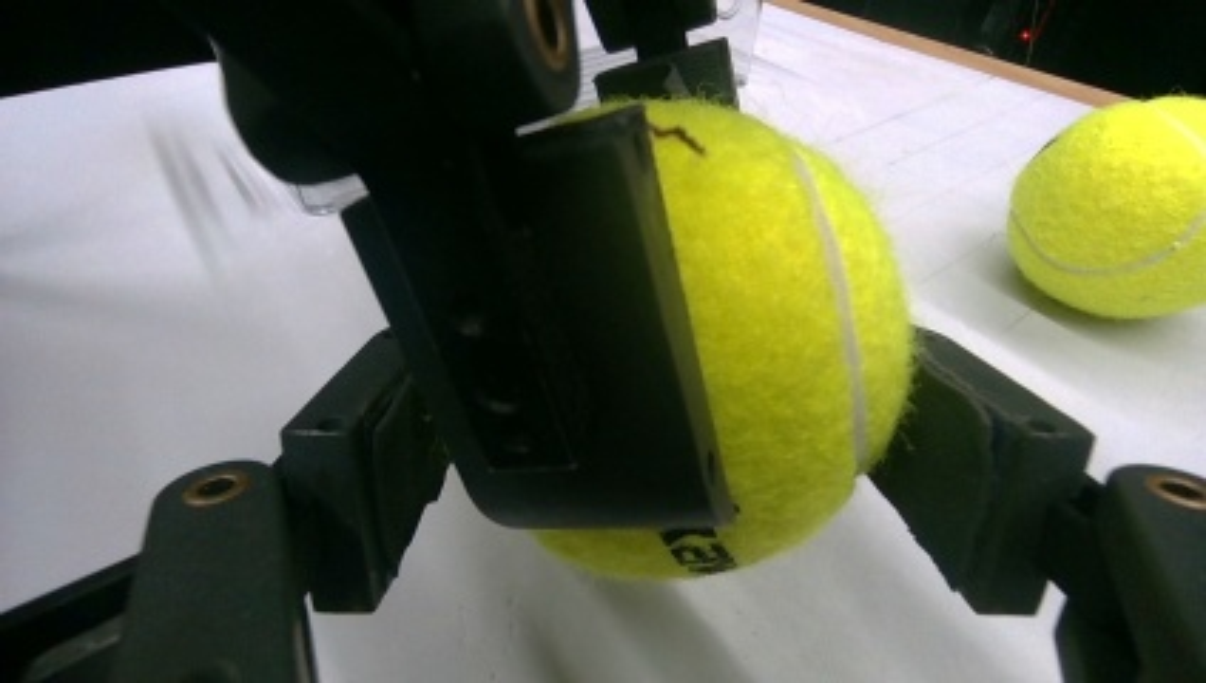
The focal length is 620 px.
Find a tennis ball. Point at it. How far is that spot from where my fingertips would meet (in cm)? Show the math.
Where the fingertips would meet: pixel (650, 377), depth: about 11.2 cm
Tennis ball: pixel (1107, 212), depth: about 17.1 cm
Ahead = object depth - fingertip depth = 17.1 - 11.2 = 5.9 cm
Right of the fingertips: about 13.2 cm
Down from the fingertips: about -4.3 cm
Straight-line distance = sqrt(ahead^2 + right^2 + down^2) = sqrt(5.9^2 + 13.2^2 + (-4.3)^2) = 15.1 cm
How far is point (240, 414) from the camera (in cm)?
16.5
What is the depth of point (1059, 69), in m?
1.441
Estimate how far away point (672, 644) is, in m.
0.125
